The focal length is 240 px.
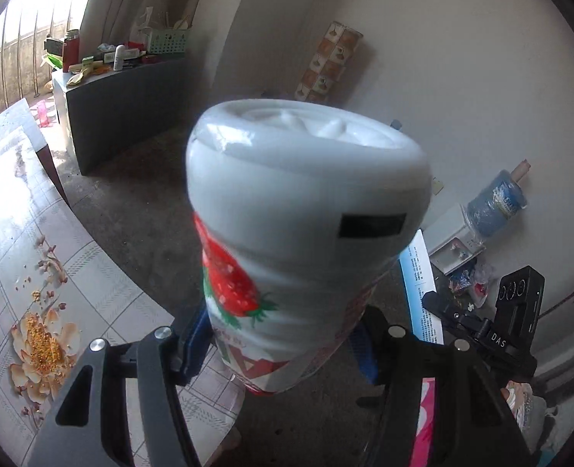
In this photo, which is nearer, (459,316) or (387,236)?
(387,236)

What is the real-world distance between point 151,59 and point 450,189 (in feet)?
5.87

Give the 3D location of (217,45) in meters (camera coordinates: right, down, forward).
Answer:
(-0.317, -0.877, 0.811)

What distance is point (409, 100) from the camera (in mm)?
1088

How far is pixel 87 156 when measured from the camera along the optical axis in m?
0.69

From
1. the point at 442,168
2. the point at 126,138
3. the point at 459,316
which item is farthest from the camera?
the point at 442,168

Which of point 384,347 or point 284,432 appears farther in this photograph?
point 284,432

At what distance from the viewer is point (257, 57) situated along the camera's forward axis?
1.04 meters

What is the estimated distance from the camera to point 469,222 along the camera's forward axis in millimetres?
1062

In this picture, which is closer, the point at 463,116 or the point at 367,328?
the point at 367,328

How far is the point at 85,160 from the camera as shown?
68.9cm

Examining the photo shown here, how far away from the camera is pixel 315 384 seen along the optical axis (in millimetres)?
675

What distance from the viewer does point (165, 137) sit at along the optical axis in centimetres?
102.5

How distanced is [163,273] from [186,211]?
0.27 metres

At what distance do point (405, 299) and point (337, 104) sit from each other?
121.3 cm

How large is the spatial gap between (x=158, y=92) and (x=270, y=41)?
2.243 ft

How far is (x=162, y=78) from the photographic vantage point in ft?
2.51

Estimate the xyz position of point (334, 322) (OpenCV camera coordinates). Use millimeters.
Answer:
(15, 29, 71)

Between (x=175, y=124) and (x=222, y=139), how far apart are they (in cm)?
135.2

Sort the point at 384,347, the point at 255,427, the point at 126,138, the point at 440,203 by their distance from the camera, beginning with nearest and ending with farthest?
the point at 384,347
the point at 255,427
the point at 126,138
the point at 440,203

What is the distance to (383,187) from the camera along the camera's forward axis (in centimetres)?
4.6

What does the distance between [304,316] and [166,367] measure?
0.05 m

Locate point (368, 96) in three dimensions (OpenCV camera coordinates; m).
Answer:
(0.497, -0.826, 1.200)
